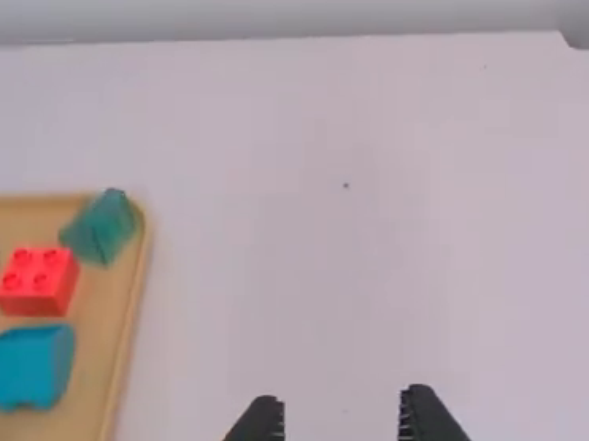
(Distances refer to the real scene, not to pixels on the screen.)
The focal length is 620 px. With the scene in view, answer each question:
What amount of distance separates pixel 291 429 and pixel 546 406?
12.3cm

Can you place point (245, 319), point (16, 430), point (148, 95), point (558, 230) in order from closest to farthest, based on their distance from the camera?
point (16, 430)
point (245, 319)
point (558, 230)
point (148, 95)

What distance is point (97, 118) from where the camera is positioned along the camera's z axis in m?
0.459

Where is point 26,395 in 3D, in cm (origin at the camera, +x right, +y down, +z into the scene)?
(-12.2, 8.0, 29.5)

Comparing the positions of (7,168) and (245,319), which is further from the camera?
(7,168)

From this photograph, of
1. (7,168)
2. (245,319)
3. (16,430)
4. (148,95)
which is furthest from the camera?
(148,95)

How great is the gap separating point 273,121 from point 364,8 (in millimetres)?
157

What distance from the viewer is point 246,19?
53.8 centimetres

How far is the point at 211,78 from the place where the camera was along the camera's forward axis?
0.486 m

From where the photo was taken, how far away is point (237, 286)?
0.351 m

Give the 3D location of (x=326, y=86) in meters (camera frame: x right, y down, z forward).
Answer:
(0.025, -0.103, 0.473)

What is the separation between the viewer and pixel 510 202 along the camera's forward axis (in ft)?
1.253

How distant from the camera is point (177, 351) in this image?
327 mm

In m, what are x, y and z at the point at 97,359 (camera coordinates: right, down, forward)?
(-0.098, 0.070, 0.321)

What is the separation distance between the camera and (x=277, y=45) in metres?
0.515

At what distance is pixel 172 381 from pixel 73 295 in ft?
0.260

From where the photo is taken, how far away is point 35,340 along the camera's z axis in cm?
29.6

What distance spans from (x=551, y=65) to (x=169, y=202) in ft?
1.039

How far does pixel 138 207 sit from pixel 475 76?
0.273 meters

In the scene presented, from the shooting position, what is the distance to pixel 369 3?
0.524m

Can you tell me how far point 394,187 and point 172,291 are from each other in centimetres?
15.2

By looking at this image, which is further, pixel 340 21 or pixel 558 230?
pixel 340 21

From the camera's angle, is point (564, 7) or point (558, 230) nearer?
point (558, 230)
